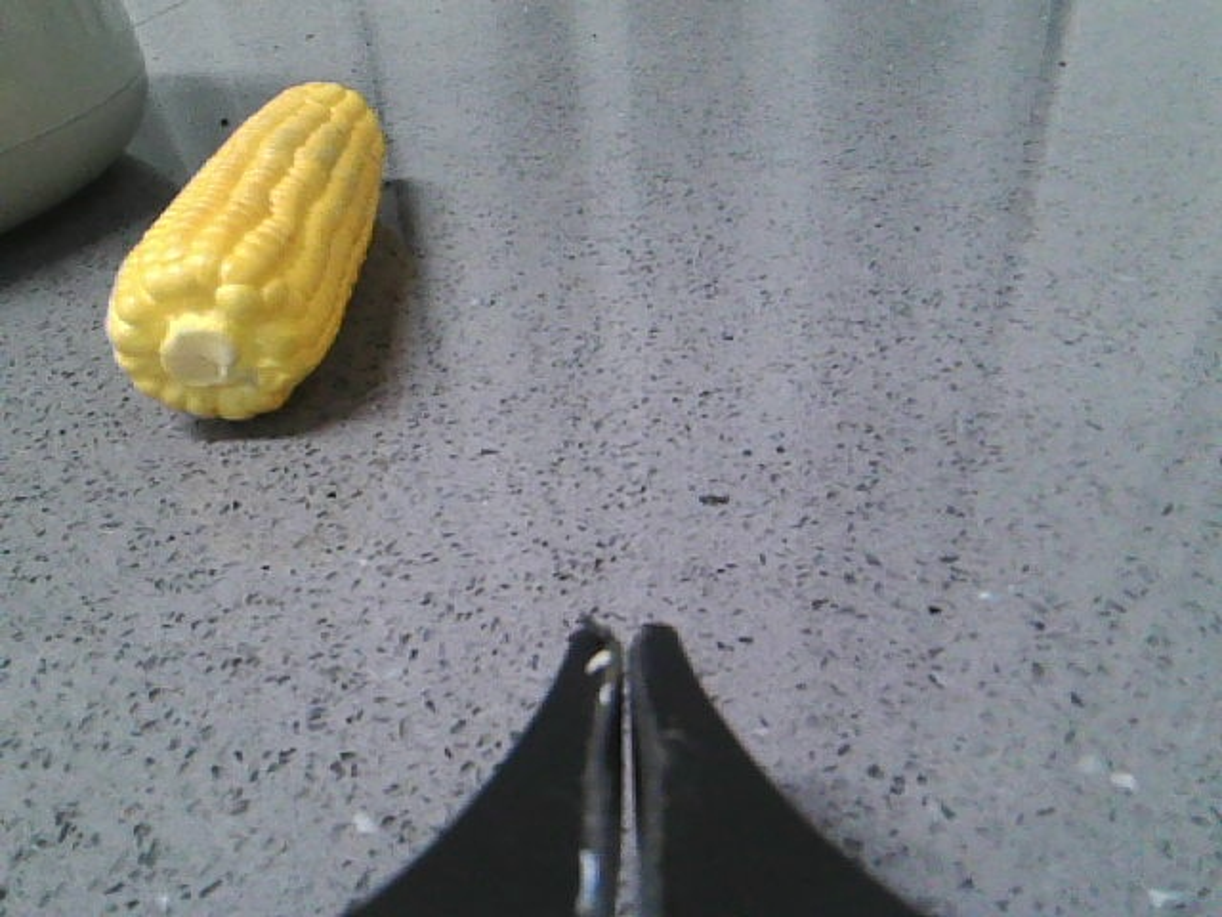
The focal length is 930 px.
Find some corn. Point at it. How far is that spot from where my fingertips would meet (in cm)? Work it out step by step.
Where the fingertips would meet: pixel (624, 692), depth ≈ 11.7 cm
Corn: pixel (231, 295), depth ≈ 20.5 cm
Forward = object depth - fingertip depth = 20.5 - 11.7 = 8.8 cm
Right of the fingertips ≈ -8.5 cm
Down from the fingertips ≈ -6.3 cm
Total distance = sqrt(forward^2 + right^2 + down^2) = sqrt(8.8^2 + (-8.5)^2 + (-6.3)^2) = 13.8 cm
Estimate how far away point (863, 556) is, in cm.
18.5
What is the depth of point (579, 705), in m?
0.093
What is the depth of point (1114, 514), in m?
0.190
